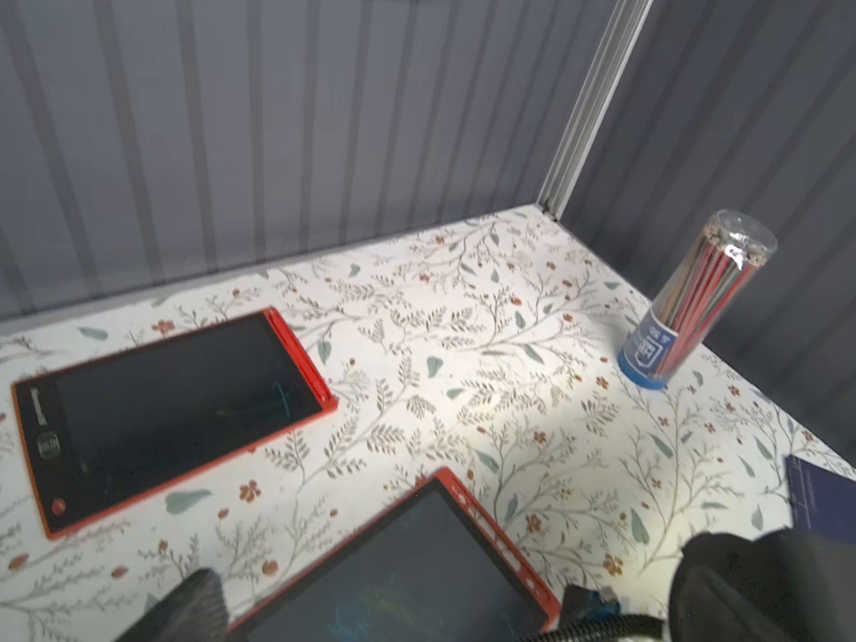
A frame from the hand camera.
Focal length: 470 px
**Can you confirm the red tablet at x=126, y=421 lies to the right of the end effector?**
no

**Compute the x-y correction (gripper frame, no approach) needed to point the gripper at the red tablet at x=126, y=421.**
266 millimeters to the left, 154 millimeters down

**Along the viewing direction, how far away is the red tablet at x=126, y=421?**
388 millimeters

